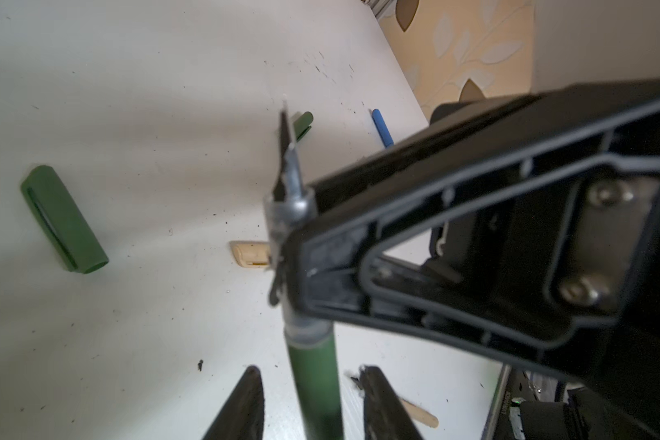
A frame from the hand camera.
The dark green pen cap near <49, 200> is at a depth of 14 centimeters.
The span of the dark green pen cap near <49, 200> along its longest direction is 6 centimeters.
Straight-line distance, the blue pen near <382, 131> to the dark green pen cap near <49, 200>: 40 centimeters.
